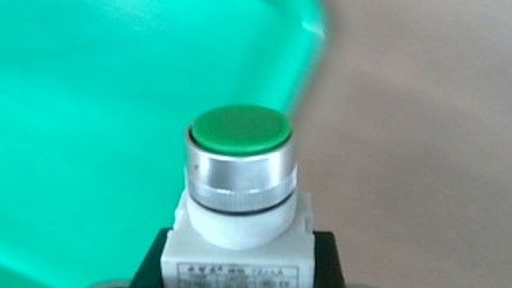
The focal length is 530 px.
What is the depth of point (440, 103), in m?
0.27
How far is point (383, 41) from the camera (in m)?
0.26
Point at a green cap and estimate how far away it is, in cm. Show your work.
Pixel: (239, 131)
Edges: (190, 130), (289, 130)
Apparent span = 289 − 190 = 99 px
Real span ≈ 2.4 cm
Depth = focal length × real span ÷ apparent span = 530 × 2.4 ÷ 99 = 12.8 cm
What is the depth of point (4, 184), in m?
0.30
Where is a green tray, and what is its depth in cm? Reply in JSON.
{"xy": [40, 25], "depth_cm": 27.2}
